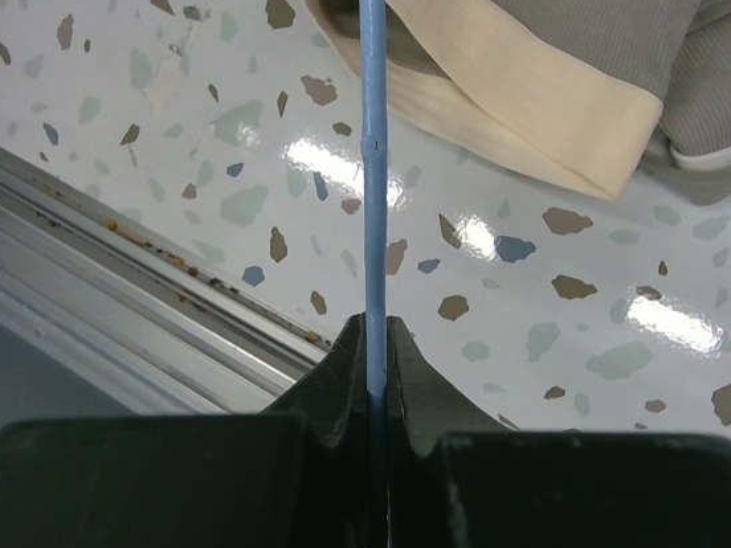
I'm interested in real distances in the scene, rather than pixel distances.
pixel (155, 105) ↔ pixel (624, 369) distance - 28.4 cm
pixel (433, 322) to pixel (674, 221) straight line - 11.8 cm
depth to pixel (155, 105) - 29.8 cm
